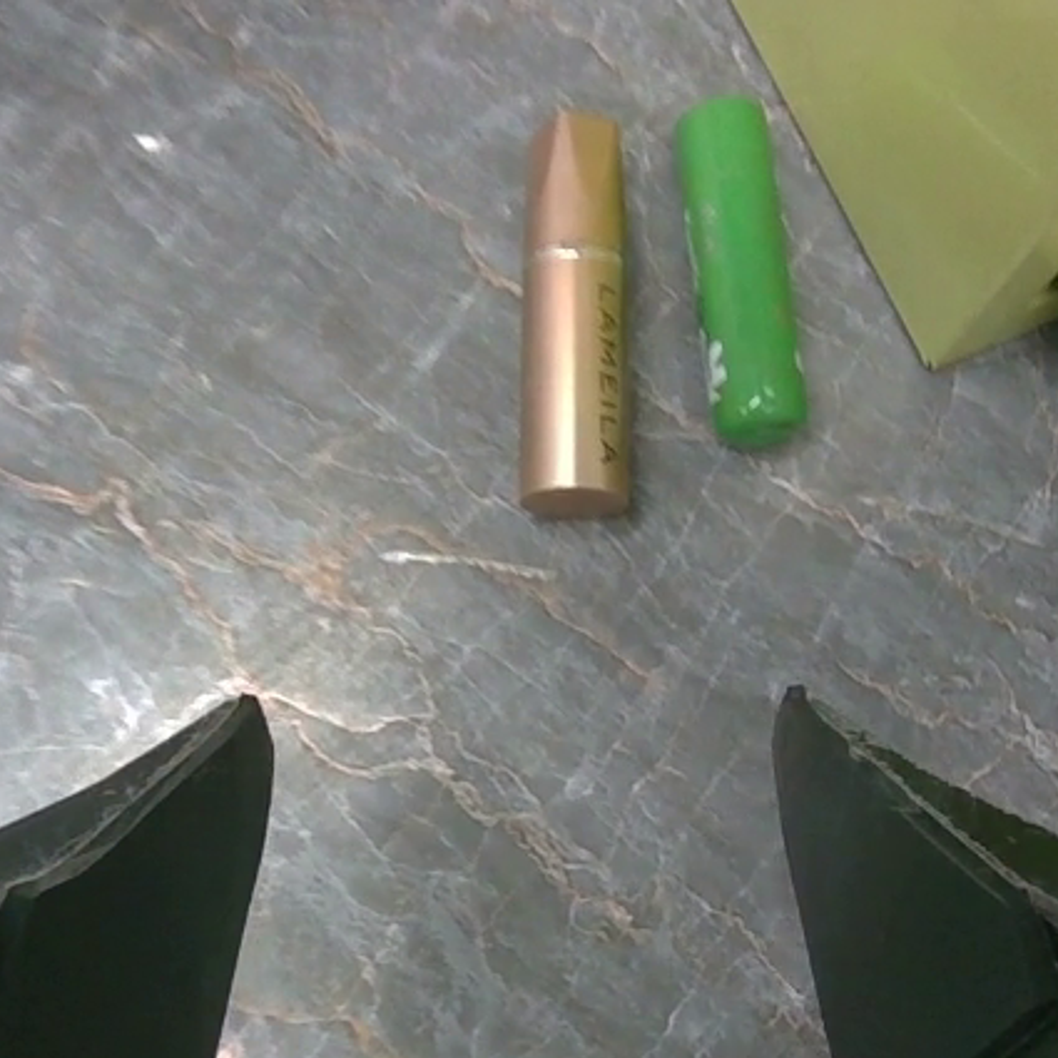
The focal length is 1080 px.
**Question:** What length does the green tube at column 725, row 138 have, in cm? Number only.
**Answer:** 7.2

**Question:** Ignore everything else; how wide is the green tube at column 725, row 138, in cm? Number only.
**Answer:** 1.8

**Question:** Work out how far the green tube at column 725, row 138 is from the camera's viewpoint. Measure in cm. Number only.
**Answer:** 21.3

